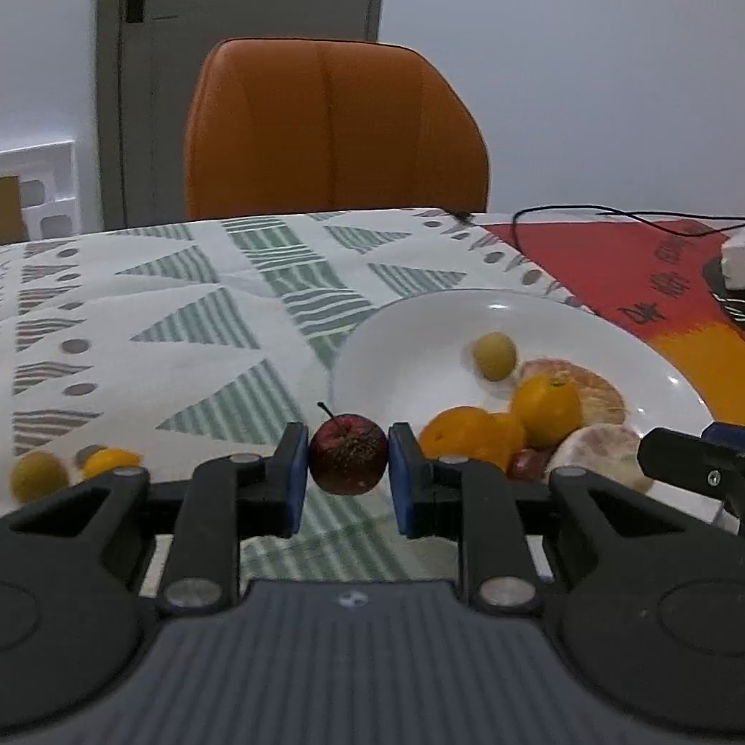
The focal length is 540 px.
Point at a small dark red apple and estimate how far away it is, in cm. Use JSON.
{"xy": [348, 453], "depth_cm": 13.3}
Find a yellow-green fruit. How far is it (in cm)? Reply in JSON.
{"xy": [495, 354], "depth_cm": 30.5}
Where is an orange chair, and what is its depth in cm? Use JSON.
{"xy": [330, 129], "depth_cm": 77.1}
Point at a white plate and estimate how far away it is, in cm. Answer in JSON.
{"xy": [406, 331], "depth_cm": 30.4}
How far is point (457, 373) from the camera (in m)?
0.309
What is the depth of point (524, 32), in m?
1.055
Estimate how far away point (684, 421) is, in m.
0.251
